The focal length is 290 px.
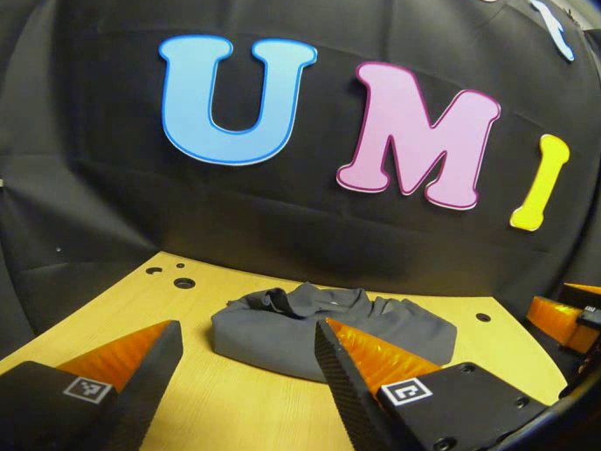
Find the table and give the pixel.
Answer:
(234, 421)

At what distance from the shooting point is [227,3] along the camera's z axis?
1.320 ft

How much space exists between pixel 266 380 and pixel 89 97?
31.62 inches

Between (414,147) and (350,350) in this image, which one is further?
(414,147)

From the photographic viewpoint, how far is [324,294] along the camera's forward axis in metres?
0.655

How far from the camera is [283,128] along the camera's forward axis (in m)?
0.518

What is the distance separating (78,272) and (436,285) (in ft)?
3.384

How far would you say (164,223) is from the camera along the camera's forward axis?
0.647 m

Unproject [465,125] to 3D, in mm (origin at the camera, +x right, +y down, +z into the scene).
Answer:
(368, -227, 495)

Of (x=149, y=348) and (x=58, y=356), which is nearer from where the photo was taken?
(x=149, y=348)

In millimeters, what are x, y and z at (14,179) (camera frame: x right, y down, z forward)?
(-751, -119, 441)

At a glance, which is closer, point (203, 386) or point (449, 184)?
point (203, 386)

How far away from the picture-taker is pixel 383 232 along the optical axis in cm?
62.4

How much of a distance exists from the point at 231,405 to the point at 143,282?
1.417 ft

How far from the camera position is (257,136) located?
0.526m

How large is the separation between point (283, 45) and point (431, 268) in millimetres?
675

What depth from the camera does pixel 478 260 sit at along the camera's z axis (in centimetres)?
64.6

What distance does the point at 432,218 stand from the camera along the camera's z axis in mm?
593
